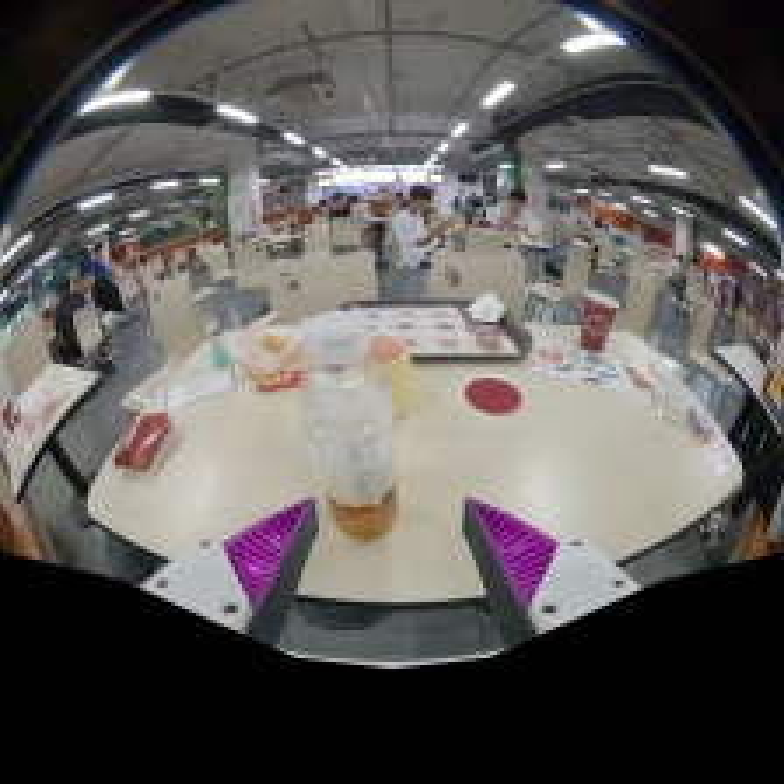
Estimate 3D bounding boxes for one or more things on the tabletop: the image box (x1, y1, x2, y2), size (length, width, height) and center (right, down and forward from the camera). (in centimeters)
clear plastic bottle: [301, 312, 399, 539], [5.9, 4.0, 20.6], [-2.7, 5.2, 22.7] cm

